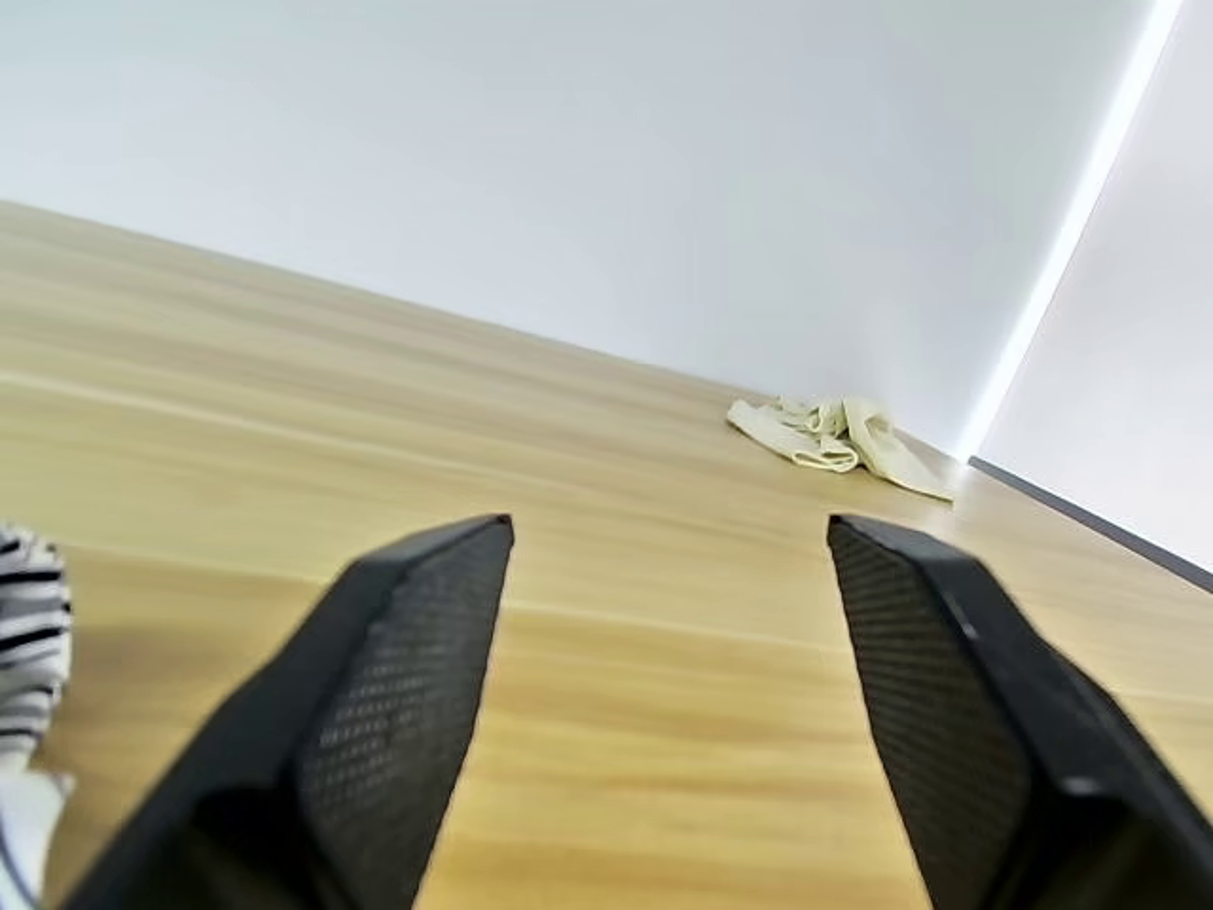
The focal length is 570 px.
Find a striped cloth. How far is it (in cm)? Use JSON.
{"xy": [35, 668], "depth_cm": 12.8}
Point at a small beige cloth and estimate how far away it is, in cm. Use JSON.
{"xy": [844, 435], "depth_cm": 65.1}
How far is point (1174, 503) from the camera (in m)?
0.678
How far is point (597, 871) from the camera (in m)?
0.147
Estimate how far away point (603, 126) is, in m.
0.622
